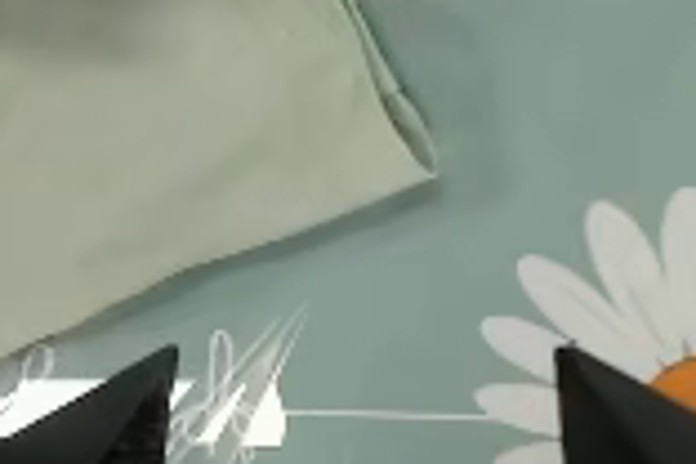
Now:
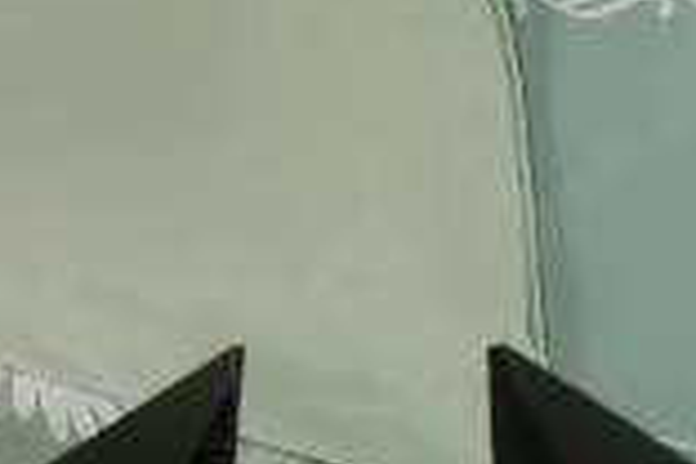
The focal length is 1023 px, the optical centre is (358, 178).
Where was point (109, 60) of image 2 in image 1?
out of view
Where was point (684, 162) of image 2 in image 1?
[404, 144]
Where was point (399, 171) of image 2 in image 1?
[145, 197]
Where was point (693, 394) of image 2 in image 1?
[459, 365]
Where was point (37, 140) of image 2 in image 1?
out of view
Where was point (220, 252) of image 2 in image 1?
out of view
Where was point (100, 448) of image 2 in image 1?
on the gripper
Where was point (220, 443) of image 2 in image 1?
on the gripper
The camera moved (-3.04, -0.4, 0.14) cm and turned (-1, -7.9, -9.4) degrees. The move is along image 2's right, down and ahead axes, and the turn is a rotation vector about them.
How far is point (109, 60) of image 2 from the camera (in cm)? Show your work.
Match in image 1: out of view, so can't triangulate
Depth by eye: about 32.2 cm
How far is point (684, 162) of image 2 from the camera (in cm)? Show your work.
Match in image 1: (404, 144)
Lens distortion: small
With the camera's turn undone = (404, 144) rotated by (1, 7.9, 9.4) degrees = (553, 145)
Parallax in x = 553 - 684 = -131 px
Pixels from centre = 553 - 358 = 195 px
Depth = (focal length * move right - pixels from centre * move ahead) / parallax = (1023 * (-3.04) - 195 * 0.14) / (-131) = (-3109.92 - 27.3) / (-131) = -3137.22 / (-131) = 23.9 cm
